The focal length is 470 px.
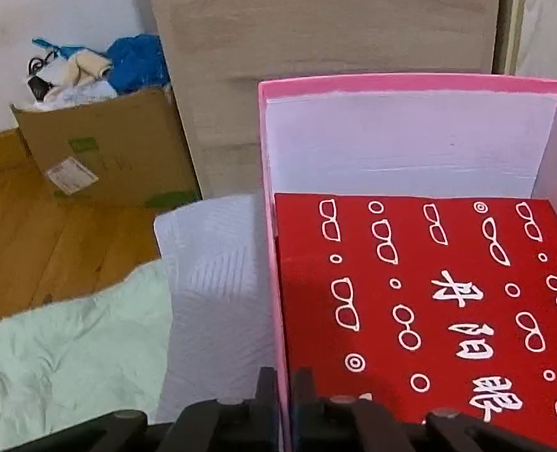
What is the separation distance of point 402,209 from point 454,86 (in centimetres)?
8.3

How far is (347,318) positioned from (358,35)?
0.473 metres

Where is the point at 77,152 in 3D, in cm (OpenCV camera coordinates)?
(-38.5, -14.7, 85.2)

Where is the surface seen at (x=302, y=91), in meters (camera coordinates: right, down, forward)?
(0.014, -0.077, 0.263)

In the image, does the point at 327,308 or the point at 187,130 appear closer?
the point at 327,308

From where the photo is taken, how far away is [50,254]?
0.888 m

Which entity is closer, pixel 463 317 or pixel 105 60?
pixel 463 317

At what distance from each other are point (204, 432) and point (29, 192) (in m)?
1.157

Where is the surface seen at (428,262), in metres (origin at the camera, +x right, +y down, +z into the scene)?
(0.085, 0.020, 0.260)

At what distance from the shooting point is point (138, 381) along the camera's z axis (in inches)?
24.84

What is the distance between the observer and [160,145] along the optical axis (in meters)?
0.810

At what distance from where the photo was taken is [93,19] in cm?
90.4

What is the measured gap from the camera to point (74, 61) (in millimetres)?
884

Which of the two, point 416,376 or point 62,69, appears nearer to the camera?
point 416,376

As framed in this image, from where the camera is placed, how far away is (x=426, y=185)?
1.000 feet

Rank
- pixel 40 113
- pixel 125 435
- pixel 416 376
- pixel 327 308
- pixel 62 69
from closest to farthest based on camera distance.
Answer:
pixel 125 435 → pixel 416 376 → pixel 327 308 → pixel 40 113 → pixel 62 69

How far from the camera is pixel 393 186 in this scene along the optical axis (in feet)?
0.998

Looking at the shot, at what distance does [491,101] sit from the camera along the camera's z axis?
26.3 cm

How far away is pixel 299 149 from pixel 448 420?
217 millimetres

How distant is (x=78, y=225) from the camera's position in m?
0.940

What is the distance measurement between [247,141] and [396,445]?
26.04 inches

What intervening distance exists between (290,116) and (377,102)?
0.166 feet

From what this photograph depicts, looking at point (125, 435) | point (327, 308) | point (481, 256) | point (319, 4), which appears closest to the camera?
point (125, 435)
